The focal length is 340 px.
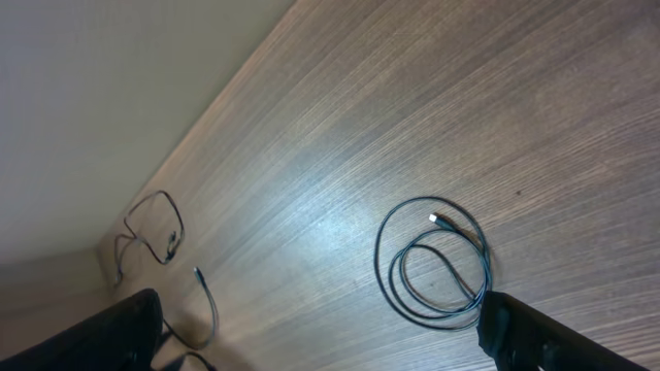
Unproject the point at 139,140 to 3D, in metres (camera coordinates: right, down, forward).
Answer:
(-0.325, -0.077, 0.579)

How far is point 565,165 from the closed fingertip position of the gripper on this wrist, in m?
0.314

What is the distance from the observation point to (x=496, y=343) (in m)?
0.088

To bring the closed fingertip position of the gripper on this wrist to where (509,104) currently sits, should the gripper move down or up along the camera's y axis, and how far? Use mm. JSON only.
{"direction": "up", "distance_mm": 114}

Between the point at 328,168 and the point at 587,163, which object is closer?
the point at 587,163

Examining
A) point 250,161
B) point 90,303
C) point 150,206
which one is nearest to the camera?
point 250,161

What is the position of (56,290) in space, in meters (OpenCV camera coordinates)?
(-0.653, 0.255, 0.799)

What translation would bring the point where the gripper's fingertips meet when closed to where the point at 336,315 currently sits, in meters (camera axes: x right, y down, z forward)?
(0.015, 0.150, 0.375)

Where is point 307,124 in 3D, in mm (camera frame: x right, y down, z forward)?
(-26, -85, 468)

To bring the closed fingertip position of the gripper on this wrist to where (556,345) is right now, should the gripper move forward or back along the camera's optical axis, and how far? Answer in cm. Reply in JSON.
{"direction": "back", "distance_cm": 2.8}

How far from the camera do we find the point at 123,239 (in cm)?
80.5

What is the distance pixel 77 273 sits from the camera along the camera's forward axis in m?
0.846

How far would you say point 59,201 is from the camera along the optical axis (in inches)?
24.70

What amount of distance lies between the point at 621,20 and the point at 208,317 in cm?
71.2

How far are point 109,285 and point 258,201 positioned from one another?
0.612 metres

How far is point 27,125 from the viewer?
0.436 m

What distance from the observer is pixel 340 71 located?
0.433 m

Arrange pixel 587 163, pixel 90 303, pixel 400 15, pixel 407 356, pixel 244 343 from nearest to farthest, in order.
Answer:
pixel 587 163 < pixel 400 15 < pixel 407 356 < pixel 244 343 < pixel 90 303

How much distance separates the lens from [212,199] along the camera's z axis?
0.598 metres

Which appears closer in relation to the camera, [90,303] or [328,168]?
[328,168]

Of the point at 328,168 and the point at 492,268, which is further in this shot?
the point at 328,168

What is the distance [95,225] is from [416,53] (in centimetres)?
80.1

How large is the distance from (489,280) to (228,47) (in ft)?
1.504

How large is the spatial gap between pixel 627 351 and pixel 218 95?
607mm

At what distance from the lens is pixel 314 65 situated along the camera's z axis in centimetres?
45.4

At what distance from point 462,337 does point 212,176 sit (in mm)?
456

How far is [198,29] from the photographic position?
0.434 m
